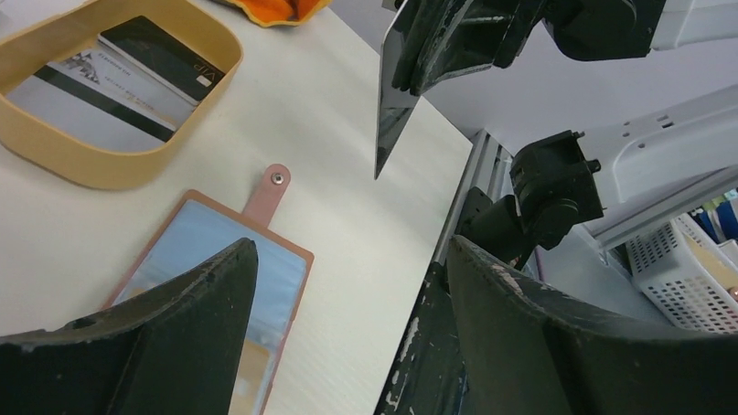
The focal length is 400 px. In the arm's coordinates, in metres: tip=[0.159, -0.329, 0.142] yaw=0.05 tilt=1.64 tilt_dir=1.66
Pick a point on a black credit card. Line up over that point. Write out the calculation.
Black credit card: at (144, 44)
Going straight down, the gripper lands at: (228, 363)
Offset right in the picture ≈ -0.129 m
Offset up in the picture ≈ 0.218 m
Picture right, in the arm's axes = (cos(yaw), sin(yaw)) = (cos(0.05), sin(0.05)) = (0.999, 0.050)
Picture up, in the arm's axes = (-sin(yaw), cos(yaw)) = (-0.050, 0.999)
Move = offset right × picture right + offset up × picture up = -0.129 × (0.999, 0.050) + 0.218 × (-0.050, 0.999) = (-0.140, 0.211) m
New position = tip + move = (0.159, -0.329) + (-0.140, 0.211) = (0.019, -0.118) m
Distance to move = √((-0.140)² + 0.211²) = 0.253 m
Lined up before the move (within 0.02 m)? 0.253 ≥ 0.02, so no
